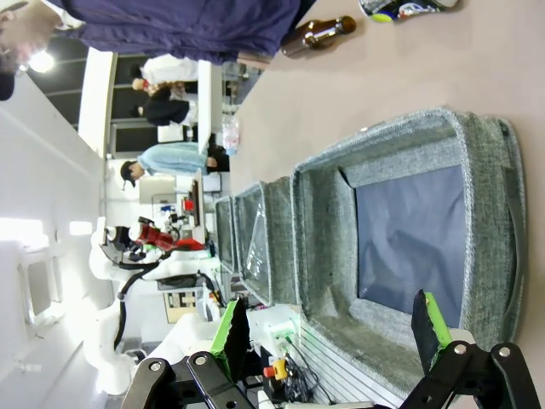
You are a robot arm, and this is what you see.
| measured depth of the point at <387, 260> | 350mm |
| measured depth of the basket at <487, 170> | 169mm |
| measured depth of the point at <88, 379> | 3176mm |
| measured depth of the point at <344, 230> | 425mm |
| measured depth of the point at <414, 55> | 275mm |
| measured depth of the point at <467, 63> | 214mm |
